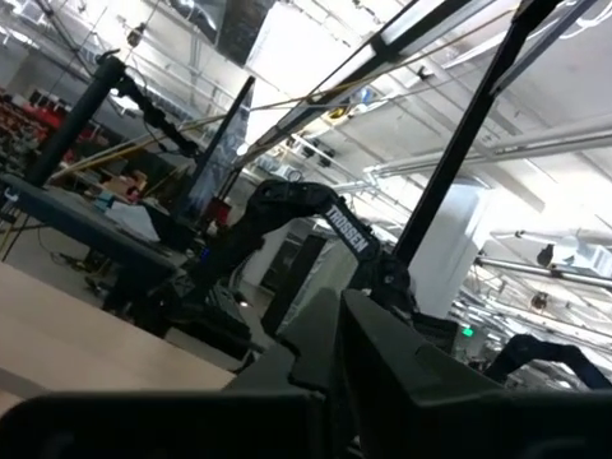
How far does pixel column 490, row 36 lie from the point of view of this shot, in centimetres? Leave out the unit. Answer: 229.1
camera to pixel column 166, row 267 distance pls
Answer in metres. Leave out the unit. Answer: 0.972
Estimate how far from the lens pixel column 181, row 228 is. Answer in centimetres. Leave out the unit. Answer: 117.8
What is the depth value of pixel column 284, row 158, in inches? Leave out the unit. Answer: 174.4
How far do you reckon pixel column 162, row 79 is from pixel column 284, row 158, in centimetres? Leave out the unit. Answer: 146.3
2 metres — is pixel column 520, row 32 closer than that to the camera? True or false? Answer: True.
